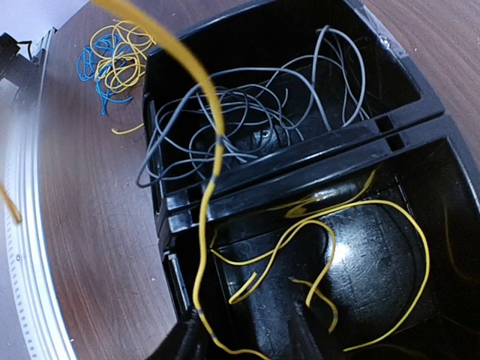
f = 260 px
Operator: If the camera were level and pointing due south, would the black tray seen at (424,166) be toward the west or east?
Robot: West
Operator: To centre the black tray seen at (424,166) by extending the frame, which side should I extend, left or right?
Robot: Right
